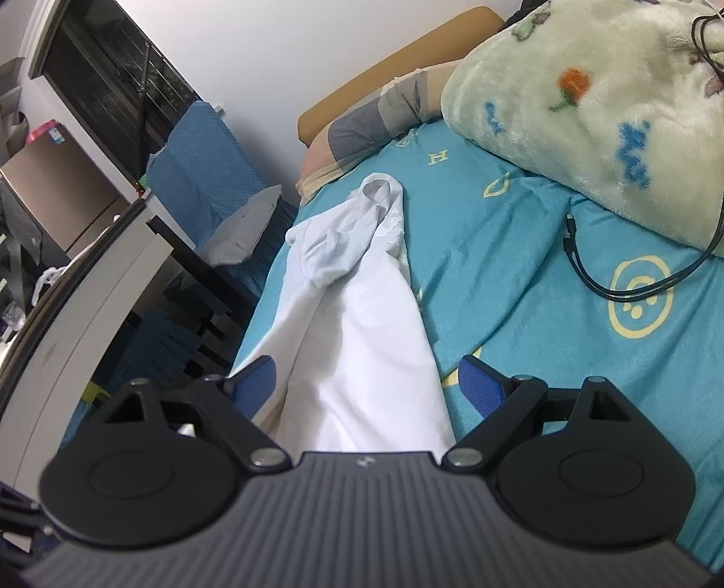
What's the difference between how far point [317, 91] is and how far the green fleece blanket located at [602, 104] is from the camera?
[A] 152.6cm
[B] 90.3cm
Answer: B
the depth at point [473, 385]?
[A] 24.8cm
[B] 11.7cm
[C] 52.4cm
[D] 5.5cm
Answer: B
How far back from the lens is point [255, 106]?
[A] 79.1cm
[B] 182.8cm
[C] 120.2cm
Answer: C
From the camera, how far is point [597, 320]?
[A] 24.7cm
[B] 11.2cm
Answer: A
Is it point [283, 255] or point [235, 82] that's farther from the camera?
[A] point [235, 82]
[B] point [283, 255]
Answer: A
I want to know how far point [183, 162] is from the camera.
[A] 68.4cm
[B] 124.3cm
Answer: B
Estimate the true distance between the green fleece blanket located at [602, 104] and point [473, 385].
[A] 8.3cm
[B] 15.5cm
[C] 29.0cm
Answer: C
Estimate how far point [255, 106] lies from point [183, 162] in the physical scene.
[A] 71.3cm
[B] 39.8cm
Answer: B
